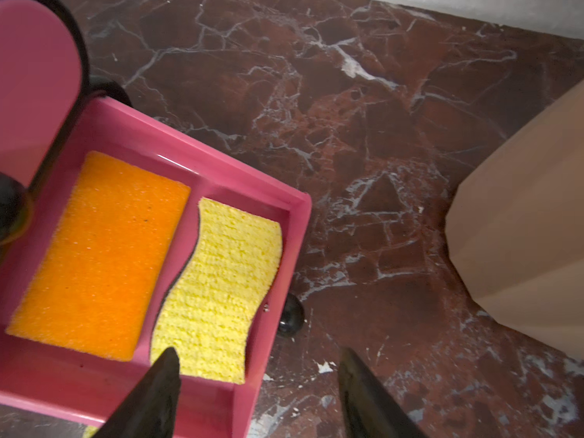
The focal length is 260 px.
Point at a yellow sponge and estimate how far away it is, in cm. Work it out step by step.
Location: (218, 291)
Edge pixels: (177, 281), (259, 305)
Size in pixels = √((259 - 177)² + (305 - 281)²) = 85 px
True size ≈ 6.0 cm
Distance from the camera = focal length · true size / size in pixels = 260 · 6.0 / 85 = 18.4 cm
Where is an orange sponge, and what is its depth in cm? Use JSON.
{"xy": [81, 310], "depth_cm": 16.6}
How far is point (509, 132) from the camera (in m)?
0.275
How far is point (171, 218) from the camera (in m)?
0.189
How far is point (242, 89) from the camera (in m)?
0.298
